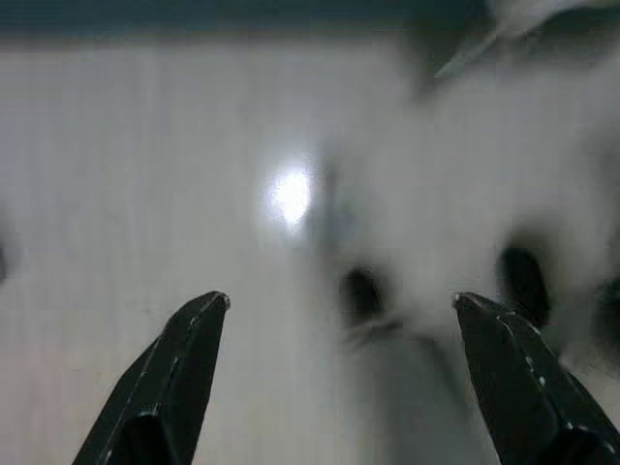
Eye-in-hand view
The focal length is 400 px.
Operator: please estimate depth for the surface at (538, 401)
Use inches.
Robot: Roughly 2.8 in.
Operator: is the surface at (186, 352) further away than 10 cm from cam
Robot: no
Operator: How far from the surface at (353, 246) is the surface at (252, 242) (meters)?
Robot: About 0.163 m apart.
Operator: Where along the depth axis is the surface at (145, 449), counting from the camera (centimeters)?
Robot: 7.0 cm.
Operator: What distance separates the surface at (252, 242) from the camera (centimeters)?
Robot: The camera is 63.8 cm from the surface at (252, 242).
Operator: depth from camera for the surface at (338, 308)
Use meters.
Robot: 0.618 m, roughly.
